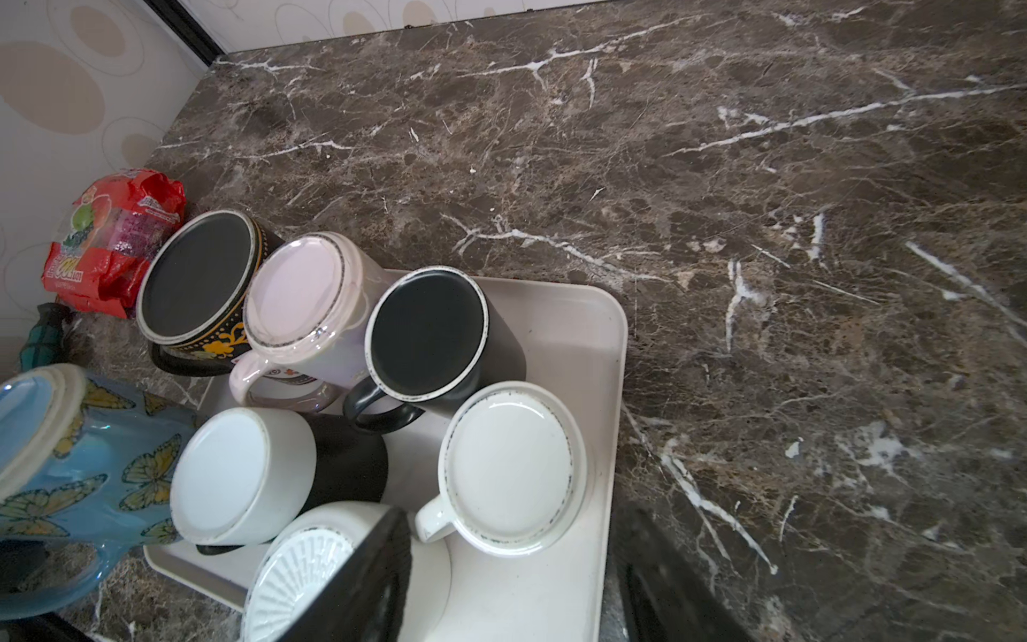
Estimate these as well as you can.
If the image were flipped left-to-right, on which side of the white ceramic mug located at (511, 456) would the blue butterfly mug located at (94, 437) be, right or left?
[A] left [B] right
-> B
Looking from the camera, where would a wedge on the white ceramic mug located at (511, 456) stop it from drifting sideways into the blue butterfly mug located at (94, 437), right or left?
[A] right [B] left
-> B
